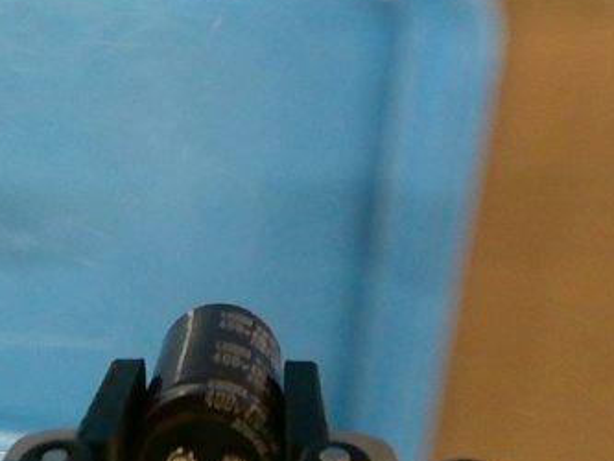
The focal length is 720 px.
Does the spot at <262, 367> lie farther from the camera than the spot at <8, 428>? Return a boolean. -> False
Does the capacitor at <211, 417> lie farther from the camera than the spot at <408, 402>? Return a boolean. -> False
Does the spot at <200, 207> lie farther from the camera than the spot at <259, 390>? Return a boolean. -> True
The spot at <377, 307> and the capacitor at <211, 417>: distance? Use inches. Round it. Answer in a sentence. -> From the spot at <377, 307> to the capacitor at <211, 417> it is 7 in.
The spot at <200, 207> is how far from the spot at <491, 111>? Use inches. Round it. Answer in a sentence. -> The spot at <491, 111> and the spot at <200, 207> sit about 5 in from each other.
